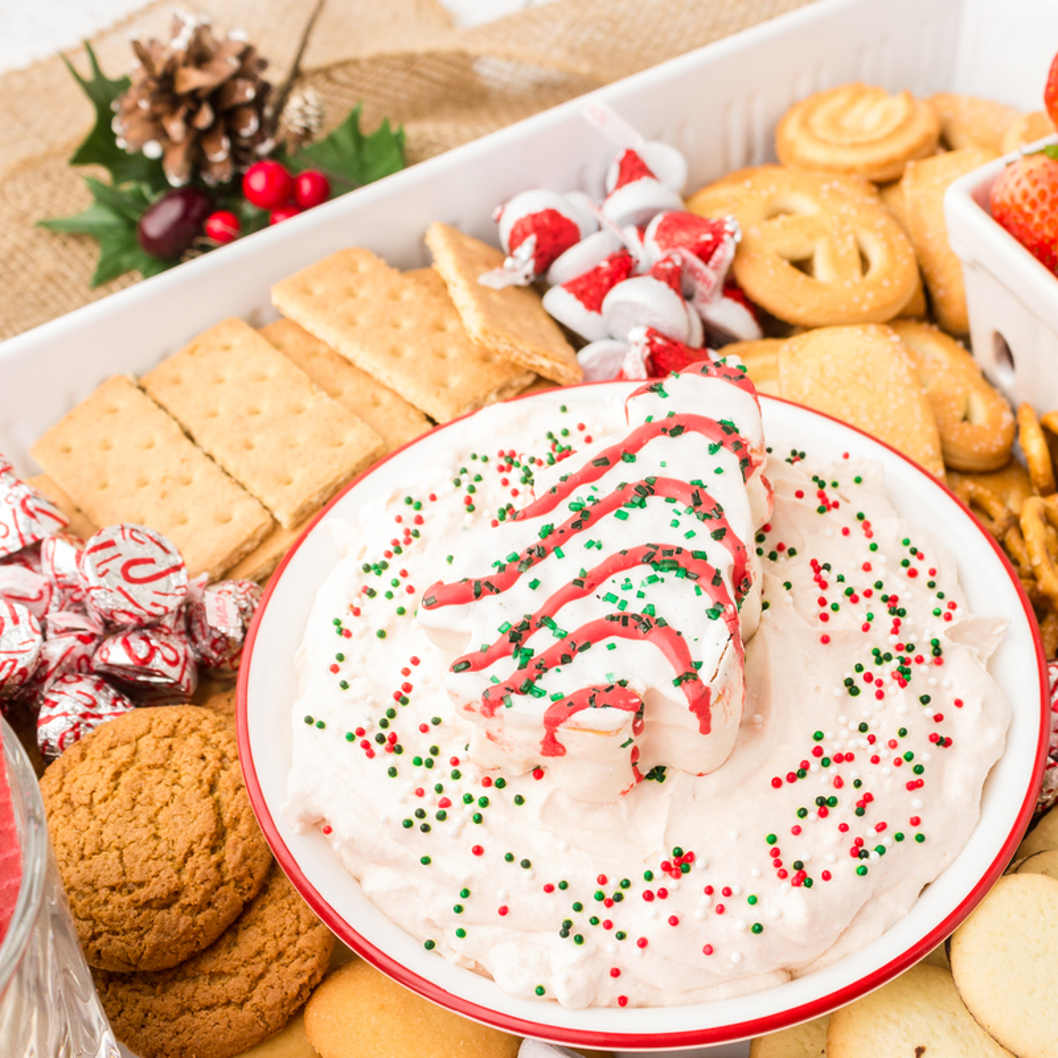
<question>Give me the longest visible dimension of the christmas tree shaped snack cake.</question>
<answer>7.7 cm</answer>
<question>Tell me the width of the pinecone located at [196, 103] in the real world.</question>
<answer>4.3 cm</answer>
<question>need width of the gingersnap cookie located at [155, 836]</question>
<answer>4.7 cm</answer>
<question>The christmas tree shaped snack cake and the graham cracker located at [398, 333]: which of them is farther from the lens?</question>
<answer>the graham cracker</answer>
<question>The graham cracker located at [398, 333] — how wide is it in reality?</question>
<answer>2.8 cm</answer>
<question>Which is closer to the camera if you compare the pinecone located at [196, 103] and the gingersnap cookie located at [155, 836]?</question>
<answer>the gingersnap cookie</answer>
